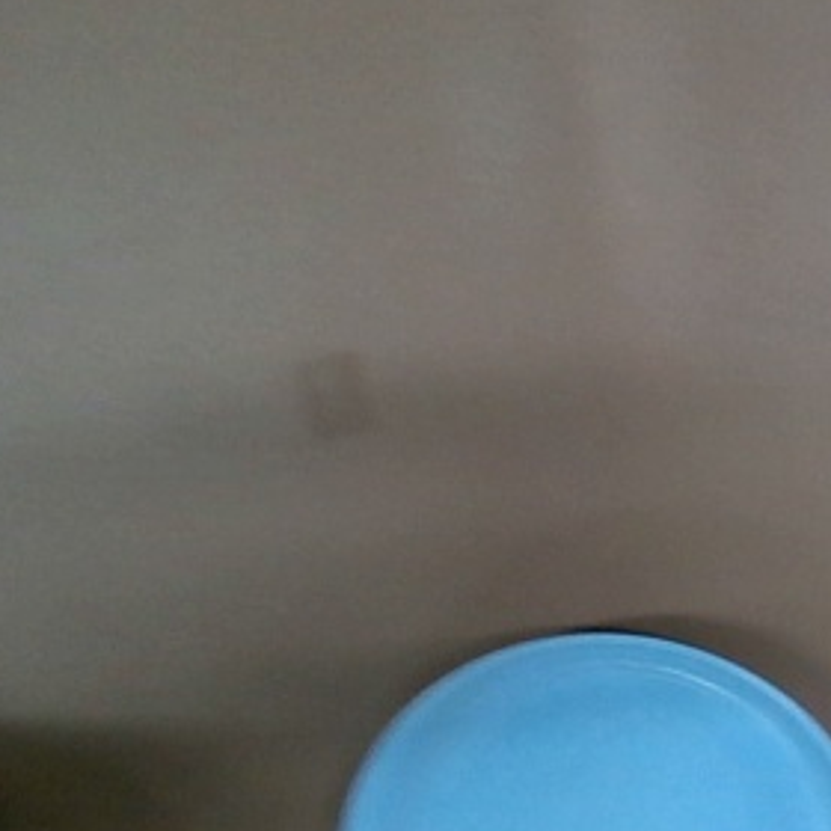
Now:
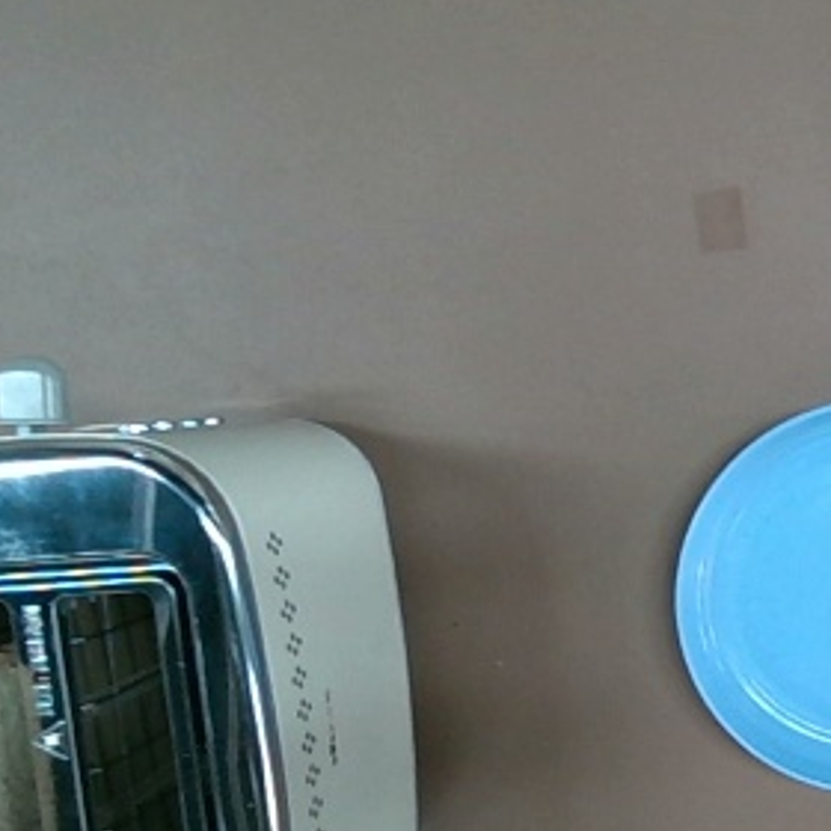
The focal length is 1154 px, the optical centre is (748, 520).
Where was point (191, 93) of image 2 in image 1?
out of view
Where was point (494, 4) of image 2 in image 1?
out of view
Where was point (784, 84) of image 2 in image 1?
[397, 201]
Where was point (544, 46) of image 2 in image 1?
[54, 183]
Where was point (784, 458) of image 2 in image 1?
[465, 714]
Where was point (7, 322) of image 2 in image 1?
out of view
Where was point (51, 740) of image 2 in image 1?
out of view
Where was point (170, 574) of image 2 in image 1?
out of view
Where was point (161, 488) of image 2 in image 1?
out of view
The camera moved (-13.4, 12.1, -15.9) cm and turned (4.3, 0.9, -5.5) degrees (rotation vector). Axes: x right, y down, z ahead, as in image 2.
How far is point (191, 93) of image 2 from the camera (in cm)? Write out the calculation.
In image 1: out of view, so can't triangulate
Estimated depth ≈ 55.6 cm
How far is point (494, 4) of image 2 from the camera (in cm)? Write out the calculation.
In image 1: out of view, so can't triangulate
Estimated depth ≈ 55.1 cm
